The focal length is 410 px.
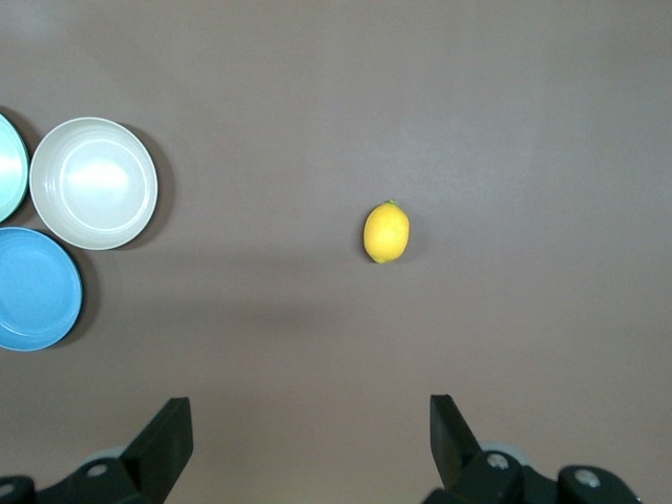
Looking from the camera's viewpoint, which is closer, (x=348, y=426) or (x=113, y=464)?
(x=113, y=464)

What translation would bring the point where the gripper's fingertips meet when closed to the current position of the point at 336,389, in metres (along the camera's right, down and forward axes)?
(0.008, 0.159, 0.491)

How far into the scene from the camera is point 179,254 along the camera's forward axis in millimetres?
642

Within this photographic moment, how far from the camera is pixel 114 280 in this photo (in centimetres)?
65.1

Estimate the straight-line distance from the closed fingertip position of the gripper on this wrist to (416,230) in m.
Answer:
0.49

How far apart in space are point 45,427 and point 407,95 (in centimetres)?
80.7

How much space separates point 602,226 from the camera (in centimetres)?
61.1

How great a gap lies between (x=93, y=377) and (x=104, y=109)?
0.43 metres

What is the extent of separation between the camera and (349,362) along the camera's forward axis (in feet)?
2.13

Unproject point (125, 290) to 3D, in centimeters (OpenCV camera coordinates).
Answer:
(-34.4, 5.9, 65.2)

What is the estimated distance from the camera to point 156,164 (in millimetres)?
627

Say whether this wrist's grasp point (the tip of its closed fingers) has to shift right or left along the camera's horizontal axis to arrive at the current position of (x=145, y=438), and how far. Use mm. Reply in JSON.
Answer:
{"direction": "left", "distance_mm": 46}

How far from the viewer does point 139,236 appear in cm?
64.2

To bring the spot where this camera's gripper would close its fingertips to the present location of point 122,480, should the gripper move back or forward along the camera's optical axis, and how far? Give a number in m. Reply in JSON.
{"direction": "back", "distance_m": 0.064}

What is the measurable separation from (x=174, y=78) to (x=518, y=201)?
21.76 inches

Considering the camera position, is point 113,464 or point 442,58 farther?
point 442,58

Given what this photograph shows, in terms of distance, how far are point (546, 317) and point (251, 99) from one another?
1.852ft

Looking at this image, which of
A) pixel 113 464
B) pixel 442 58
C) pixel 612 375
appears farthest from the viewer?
pixel 612 375

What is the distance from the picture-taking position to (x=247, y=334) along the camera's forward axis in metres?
0.65

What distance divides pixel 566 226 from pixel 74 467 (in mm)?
901

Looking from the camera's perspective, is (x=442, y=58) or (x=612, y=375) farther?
(x=612, y=375)

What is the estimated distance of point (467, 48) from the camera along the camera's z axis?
23.30 inches

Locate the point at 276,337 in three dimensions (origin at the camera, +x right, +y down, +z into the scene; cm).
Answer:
(-9.9, 13.4, 65.0)

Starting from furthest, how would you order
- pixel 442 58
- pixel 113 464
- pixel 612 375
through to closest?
pixel 612 375 > pixel 442 58 > pixel 113 464

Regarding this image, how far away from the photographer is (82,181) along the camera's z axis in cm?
62.1

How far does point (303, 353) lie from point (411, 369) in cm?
17.3

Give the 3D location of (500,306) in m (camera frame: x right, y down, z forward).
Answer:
(0.252, 0.082, 0.630)
